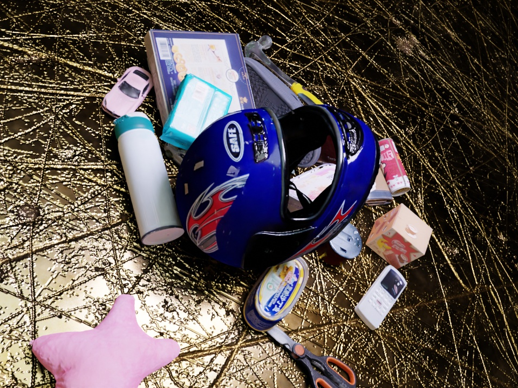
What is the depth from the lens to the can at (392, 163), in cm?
118.6
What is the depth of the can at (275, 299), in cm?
85.4
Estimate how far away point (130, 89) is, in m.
0.869
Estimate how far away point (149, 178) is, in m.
0.778
